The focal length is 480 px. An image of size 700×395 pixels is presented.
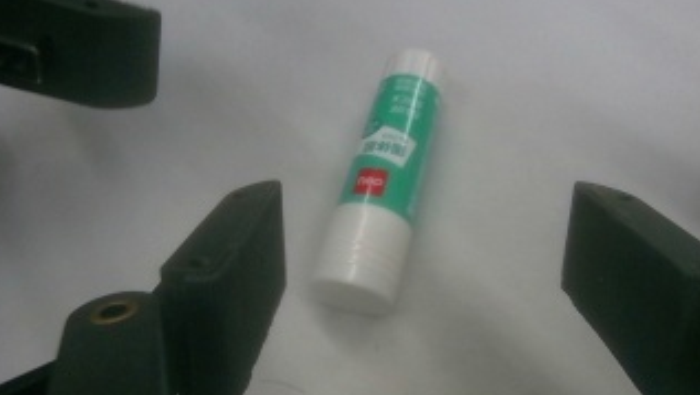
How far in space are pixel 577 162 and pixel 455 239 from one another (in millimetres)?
54

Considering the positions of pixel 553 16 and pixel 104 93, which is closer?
pixel 104 93

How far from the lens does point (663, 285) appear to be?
0.069m

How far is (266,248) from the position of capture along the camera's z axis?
0.088 metres

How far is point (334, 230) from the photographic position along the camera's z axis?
0.144 m

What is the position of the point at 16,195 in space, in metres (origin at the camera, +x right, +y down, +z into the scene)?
(-0.136, -0.001, 0.204)

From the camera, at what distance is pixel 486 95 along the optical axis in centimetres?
19.2

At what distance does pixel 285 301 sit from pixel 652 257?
0.113m

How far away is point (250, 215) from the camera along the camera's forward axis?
0.085m

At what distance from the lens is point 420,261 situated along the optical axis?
15.8cm

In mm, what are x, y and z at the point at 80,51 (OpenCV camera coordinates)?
(-52, -28, 94)

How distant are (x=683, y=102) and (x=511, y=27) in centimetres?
7.8

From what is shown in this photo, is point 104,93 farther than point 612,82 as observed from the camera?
No

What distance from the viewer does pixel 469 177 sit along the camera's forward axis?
6.78 inches

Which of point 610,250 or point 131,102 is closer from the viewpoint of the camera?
point 610,250

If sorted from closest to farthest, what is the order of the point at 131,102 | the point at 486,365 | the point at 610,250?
1. the point at 610,250
2. the point at 131,102
3. the point at 486,365

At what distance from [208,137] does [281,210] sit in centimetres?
12.0

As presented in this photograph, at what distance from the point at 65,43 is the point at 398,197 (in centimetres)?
9.2

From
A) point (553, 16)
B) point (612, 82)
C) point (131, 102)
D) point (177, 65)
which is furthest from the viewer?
point (177, 65)

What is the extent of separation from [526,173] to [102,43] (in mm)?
136

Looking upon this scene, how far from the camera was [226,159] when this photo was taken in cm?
19.7

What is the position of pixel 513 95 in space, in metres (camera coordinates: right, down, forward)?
(0.067, -0.041, 0.190)

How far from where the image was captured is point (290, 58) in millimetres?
224
